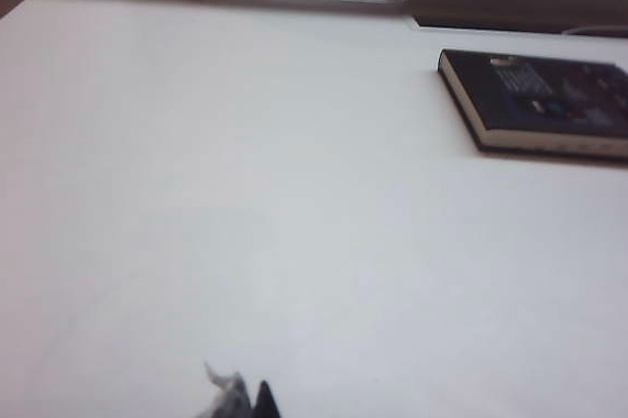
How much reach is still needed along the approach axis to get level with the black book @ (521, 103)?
37.0 centimeters
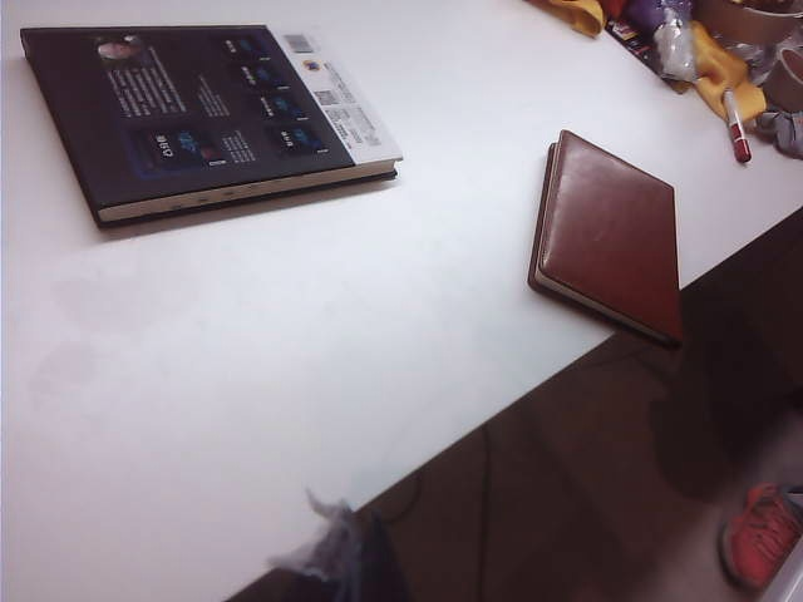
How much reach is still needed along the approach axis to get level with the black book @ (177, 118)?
36.8 centimeters
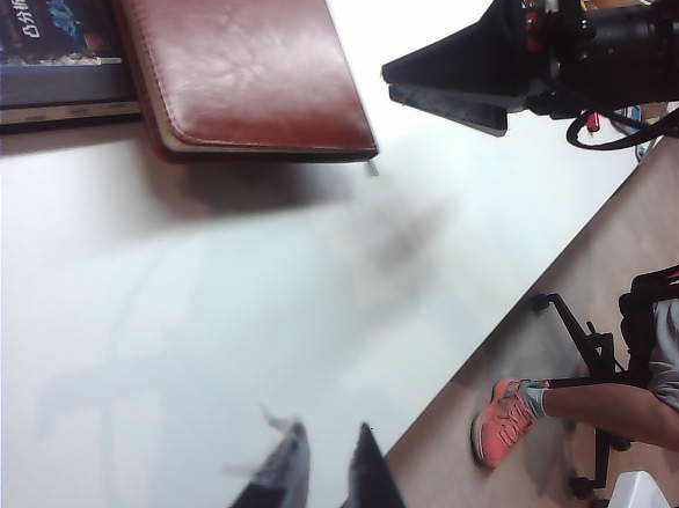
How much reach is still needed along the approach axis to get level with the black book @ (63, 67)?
17.9 centimeters
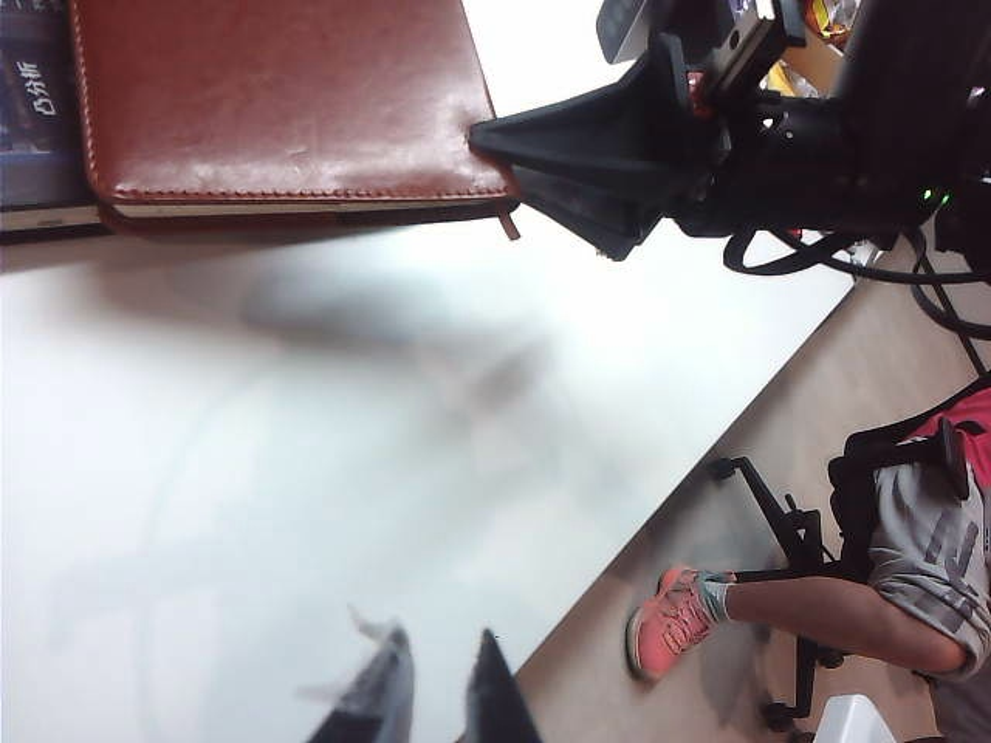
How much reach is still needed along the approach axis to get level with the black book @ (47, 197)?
15.9 centimeters
